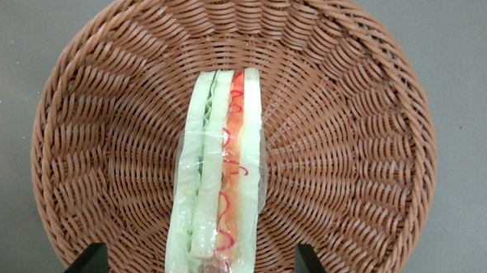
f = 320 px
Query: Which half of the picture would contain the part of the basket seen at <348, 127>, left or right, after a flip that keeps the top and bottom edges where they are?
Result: left
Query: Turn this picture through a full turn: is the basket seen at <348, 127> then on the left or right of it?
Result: right
